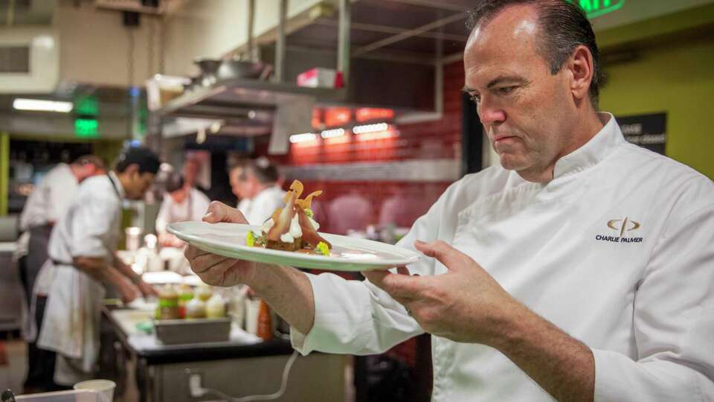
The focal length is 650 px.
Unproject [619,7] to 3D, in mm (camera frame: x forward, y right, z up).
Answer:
(2074, 836, 615)

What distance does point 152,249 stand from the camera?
4793mm

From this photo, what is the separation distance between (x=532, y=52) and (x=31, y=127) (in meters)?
9.54

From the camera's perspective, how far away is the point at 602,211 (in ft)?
4.04

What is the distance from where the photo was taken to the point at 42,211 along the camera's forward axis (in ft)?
20.0

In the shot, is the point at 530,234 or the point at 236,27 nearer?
the point at 530,234

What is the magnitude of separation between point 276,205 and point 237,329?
1981 millimetres

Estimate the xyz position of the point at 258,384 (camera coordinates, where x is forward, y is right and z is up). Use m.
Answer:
(2.86, -0.43, -0.80)

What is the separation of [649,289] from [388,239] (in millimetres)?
3805

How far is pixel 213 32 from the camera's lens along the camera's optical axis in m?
4.92

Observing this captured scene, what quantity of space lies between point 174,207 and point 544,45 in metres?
6.12

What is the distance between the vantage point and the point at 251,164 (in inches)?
215

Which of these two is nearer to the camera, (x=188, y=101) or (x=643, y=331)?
(x=643, y=331)

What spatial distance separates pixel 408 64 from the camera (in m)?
5.12

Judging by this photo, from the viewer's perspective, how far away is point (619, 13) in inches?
94.7

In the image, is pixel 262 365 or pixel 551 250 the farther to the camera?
pixel 262 365

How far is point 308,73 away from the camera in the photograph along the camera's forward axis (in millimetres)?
3250

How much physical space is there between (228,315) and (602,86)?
2.12 meters

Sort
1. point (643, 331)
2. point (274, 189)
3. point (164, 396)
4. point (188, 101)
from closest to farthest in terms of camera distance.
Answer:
1. point (643, 331)
2. point (164, 396)
3. point (188, 101)
4. point (274, 189)

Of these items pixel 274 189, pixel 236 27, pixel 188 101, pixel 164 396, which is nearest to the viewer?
pixel 164 396

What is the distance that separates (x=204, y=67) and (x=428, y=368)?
7.82 ft

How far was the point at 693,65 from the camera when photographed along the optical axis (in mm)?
2320

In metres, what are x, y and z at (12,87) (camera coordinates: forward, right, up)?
(5.93, -3.14, 1.03)
